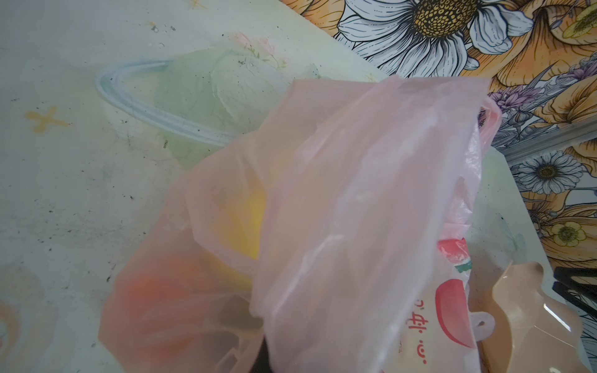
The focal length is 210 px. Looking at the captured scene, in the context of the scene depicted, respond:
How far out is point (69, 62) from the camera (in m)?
0.177

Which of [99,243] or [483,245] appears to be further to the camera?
[483,245]

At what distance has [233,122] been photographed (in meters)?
0.233

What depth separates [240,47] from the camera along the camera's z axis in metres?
0.282

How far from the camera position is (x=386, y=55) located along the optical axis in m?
0.440

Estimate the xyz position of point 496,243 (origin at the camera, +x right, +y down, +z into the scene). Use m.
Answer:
(0.404, 0.117, 0.413)

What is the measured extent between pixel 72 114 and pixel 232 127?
12.6 cm

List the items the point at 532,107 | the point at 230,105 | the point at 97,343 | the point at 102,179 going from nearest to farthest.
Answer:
the point at 97,343
the point at 102,179
the point at 230,105
the point at 532,107

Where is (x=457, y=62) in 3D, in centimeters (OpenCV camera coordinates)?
(35.4, -23.7, 44.7)

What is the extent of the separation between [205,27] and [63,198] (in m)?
0.234

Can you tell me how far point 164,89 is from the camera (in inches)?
8.20

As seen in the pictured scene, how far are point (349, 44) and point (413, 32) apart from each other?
0.390ft

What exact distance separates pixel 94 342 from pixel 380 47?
0.549 m

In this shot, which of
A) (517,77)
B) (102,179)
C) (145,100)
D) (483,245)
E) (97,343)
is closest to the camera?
(97,343)

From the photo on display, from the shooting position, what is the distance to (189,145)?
0.656ft

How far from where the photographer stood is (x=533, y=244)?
50.2 centimetres

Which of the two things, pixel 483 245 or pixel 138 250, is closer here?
pixel 138 250

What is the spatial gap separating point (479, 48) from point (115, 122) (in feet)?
2.014

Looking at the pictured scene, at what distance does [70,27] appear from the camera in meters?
0.187

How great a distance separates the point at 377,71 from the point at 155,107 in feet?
1.421

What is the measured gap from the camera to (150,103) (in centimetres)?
19.7

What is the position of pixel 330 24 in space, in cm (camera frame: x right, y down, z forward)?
(7.3, -27.7, 39.5)

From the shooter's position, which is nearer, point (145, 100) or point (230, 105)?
point (145, 100)
